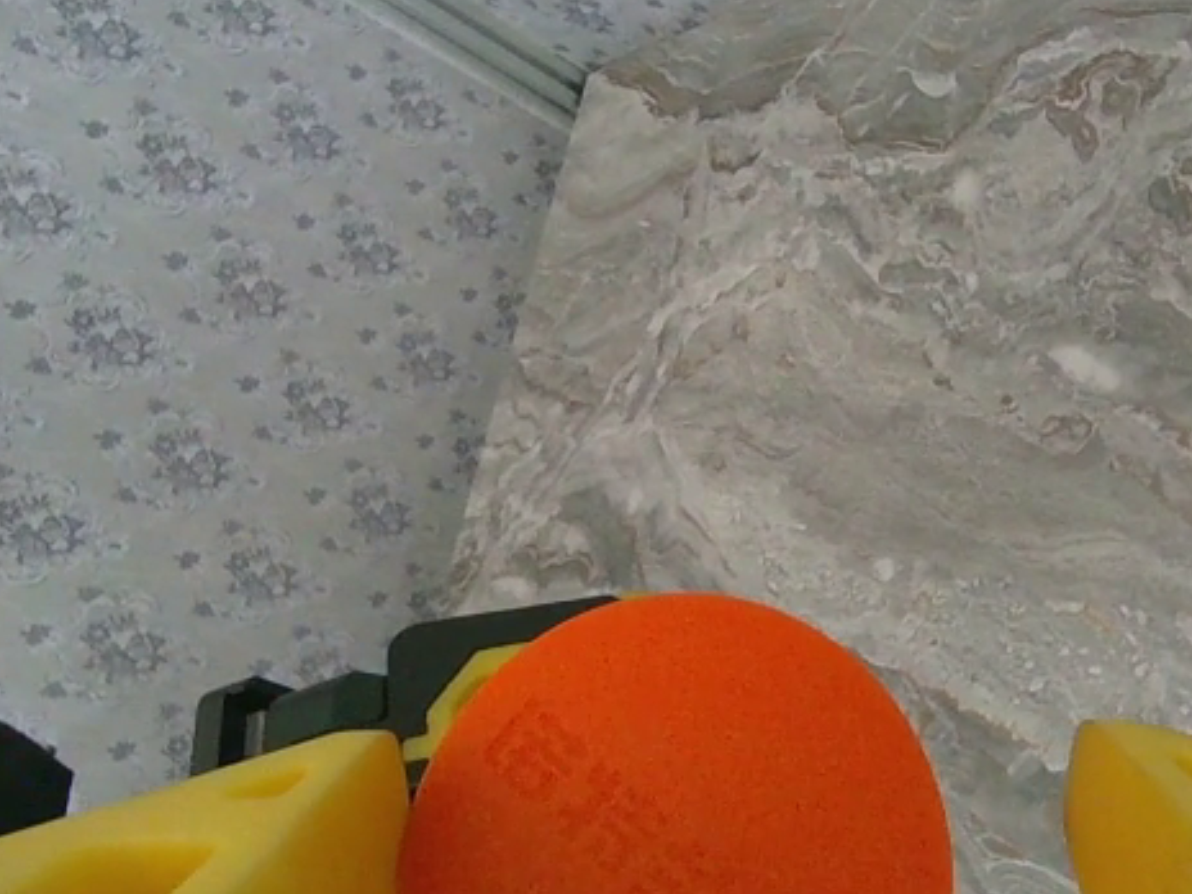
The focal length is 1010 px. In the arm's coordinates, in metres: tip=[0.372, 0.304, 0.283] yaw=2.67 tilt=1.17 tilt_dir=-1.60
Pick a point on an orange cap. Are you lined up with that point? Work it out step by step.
Orange cap: pixel (674, 807)
Spot straight below the gripper: (739, 776)
Gap right in the image ≈ -0.002 m
Gap up in the image ≈ -0.003 m
Image right, in the arm's axes = (cos(yaw), sin(yaw)) = (cos(2.67), sin(2.67)) = (-0.891, 0.454)
Image up, in the arm's axes = (-sin(yaw), cos(yaw)) = (-0.454, -0.891)
Move = gap right × image right + gap up × image up = -0.002 × (-0.891, 0.454) + (-0.003) × (-0.454, -0.891) = (0.003, 0.002) m
Target = tip + move = (0.372, 0.304) + (0.003, 0.002) = (0.375, 0.306) m
Distance to move = √(0.003² + 0.002²) = 0.004 m
Lined up (within 0.02 m)? 0.004 < 0.02, so yes
